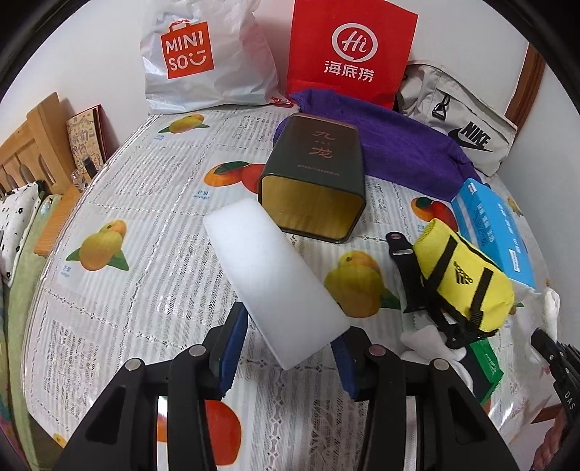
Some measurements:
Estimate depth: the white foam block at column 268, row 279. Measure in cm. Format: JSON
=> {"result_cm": 8.6}
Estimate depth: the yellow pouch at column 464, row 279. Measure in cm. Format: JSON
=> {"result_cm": 13.6}
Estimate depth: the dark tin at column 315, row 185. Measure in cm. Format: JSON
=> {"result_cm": 14.9}
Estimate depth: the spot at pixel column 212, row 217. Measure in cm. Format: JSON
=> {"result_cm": 9.8}
